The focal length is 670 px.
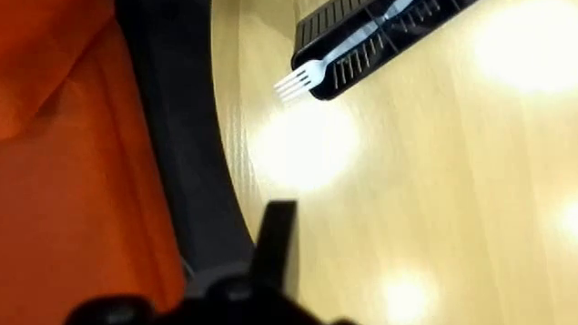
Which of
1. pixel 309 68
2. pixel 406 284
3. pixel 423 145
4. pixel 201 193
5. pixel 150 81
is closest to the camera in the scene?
pixel 309 68

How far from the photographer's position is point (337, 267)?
0.909 m

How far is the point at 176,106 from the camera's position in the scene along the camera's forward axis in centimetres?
137.3

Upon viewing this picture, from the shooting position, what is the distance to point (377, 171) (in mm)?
837

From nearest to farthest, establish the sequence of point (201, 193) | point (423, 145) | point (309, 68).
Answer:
point (309, 68) < point (423, 145) < point (201, 193)

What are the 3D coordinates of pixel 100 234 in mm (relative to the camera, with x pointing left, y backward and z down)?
(279, -1029, 107)

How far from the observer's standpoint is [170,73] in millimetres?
1339

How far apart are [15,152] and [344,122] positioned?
47.1 centimetres

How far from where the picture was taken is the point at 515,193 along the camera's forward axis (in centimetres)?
85.4

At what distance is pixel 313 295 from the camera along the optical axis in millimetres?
928

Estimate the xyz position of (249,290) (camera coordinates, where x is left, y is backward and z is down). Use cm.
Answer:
(0.7, -11.6, 2.2)

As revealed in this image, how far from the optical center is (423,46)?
75.6cm

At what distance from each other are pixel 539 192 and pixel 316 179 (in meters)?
0.294

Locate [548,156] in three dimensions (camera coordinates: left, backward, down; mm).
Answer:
(-331, -827, -8)

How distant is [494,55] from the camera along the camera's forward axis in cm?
76.1

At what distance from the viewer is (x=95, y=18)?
105.1 cm

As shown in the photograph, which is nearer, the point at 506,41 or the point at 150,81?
the point at 506,41

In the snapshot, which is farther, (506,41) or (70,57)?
(70,57)

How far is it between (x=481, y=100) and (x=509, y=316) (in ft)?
1.172

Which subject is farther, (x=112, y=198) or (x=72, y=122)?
(x=112, y=198)

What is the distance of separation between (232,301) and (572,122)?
78.2 cm

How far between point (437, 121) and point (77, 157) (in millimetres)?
505

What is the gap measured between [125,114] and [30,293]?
317 millimetres
